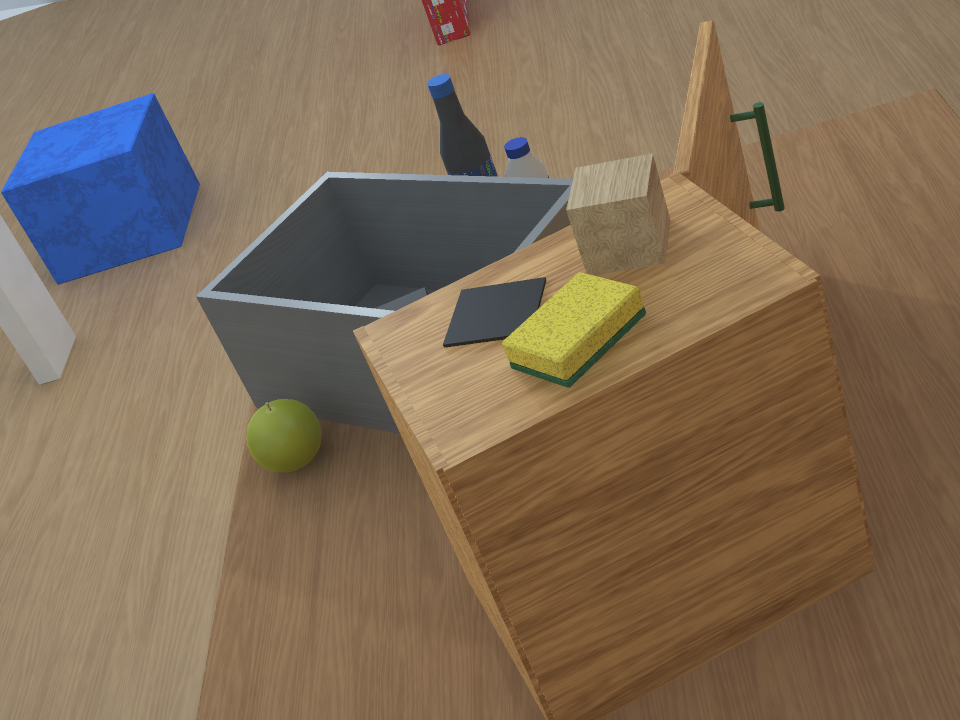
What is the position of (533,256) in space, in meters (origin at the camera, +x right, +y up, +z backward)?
(0.043, 0.084, -1.039)

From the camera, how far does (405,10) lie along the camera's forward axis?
14.235ft

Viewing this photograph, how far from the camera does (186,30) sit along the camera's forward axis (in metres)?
4.924

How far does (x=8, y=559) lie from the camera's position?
256.0 centimetres

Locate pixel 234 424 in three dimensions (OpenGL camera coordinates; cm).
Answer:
(-51.6, -13.6, -268.7)

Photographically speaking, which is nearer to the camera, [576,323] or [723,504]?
[576,323]

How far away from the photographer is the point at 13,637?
7.749 feet

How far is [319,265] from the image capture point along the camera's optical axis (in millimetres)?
1597

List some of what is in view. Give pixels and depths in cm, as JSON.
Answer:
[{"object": "block", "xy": [619, 215], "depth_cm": 95.1}, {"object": "sponge", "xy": [574, 329], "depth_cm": 89.6}]

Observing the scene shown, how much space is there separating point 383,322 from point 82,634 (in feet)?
4.992

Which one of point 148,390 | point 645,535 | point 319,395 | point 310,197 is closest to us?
point 645,535

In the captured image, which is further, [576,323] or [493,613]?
[493,613]

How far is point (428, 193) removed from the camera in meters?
1.517

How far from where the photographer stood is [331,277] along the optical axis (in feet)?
5.307

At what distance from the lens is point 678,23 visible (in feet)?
11.710

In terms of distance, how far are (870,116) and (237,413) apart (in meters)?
1.542

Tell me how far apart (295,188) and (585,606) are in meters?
2.684

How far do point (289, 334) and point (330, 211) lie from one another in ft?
0.834
